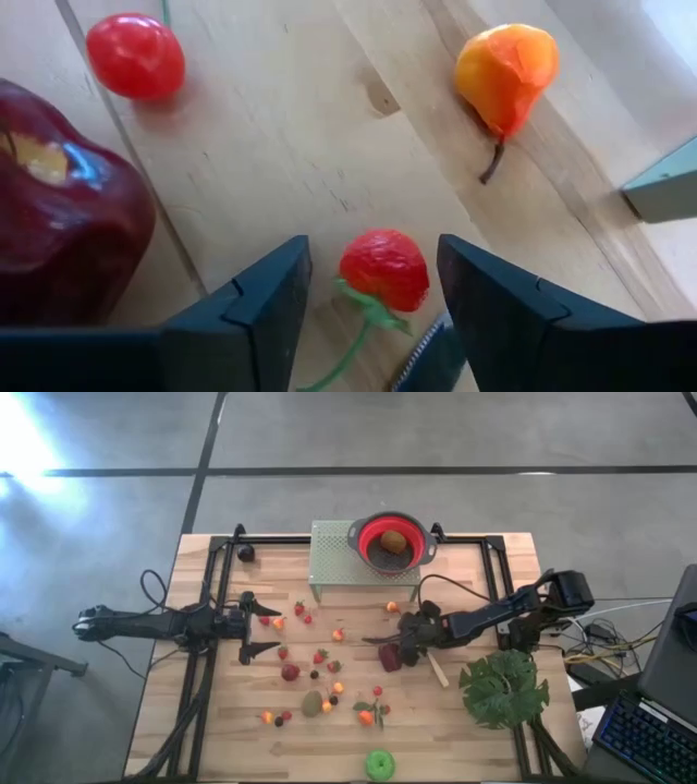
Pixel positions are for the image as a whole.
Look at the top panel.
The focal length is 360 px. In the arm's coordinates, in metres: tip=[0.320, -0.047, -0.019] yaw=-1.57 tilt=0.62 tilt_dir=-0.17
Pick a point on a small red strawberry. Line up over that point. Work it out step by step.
Small red strawberry: pixel (384, 268)
Where the gripper would land: (381, 255)
Error right in the picture ≈ -0.002 m
Error up in the picture ≈ -0.004 m
Picture right, in the arm's axes = (cos(yaw), sin(yaw)) = (cos(-1.57), sin(-1.57)) = (0.001, -1.000)
Picture up, in the arm's axes = (-sin(yaw), cos(yaw)) = (1.000, 0.001)
Move = error right × picture right + error up × picture up = -0.002 × (0.001, -1.000) + (-0.004) × (1.000, 0.001) = (-0.004, 0.002) m
Target = tip + move = (0.320, -0.047) + (-0.004, 0.002) = (0.316, -0.045) m
Distance to move = √((-0.004)² + 0.002²) = 0.004 m
Lined up before moving (within 0.02 m)? 0.004 < 0.02, so yes
